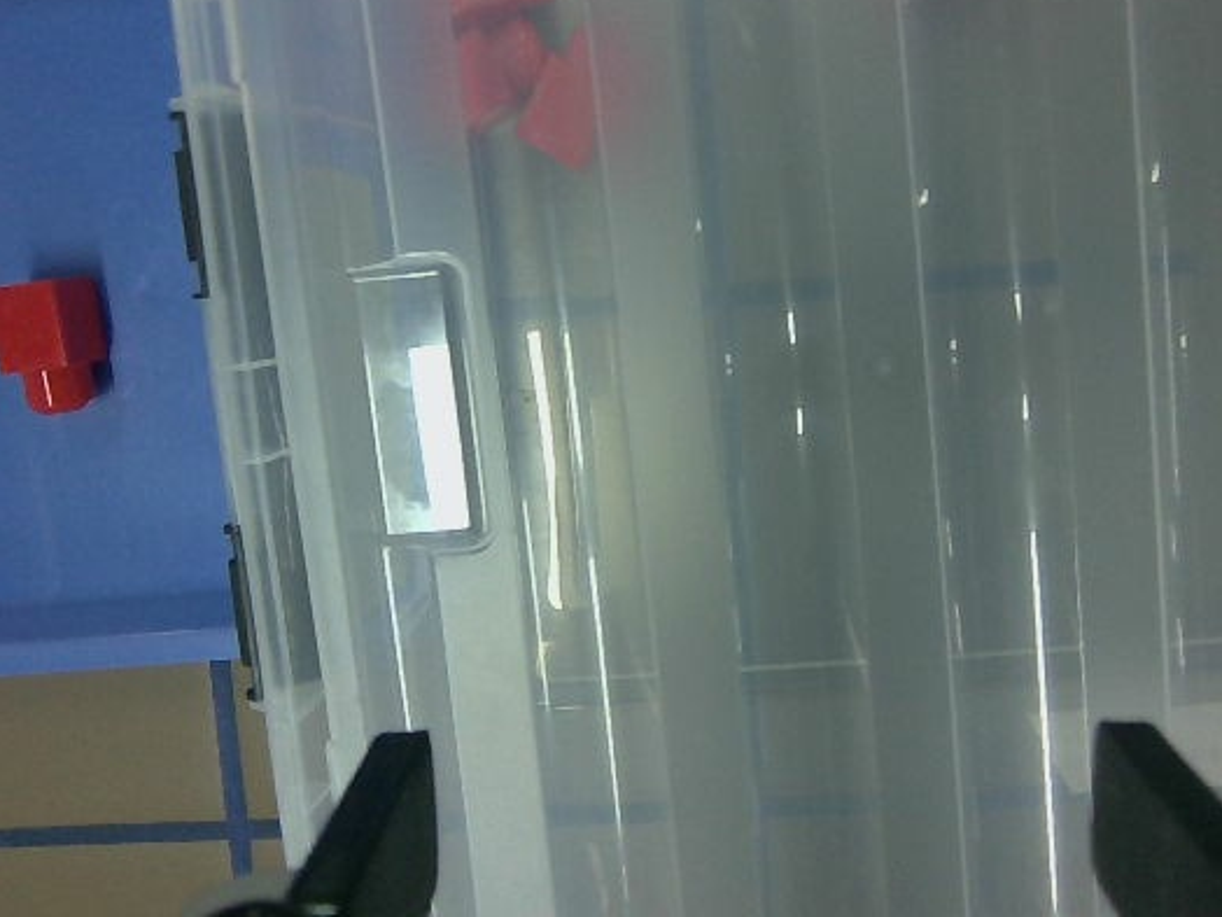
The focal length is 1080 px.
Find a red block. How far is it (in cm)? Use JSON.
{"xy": [47, 320], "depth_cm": 44.9}
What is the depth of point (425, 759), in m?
0.141
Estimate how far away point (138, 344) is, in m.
0.470
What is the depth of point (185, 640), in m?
0.456
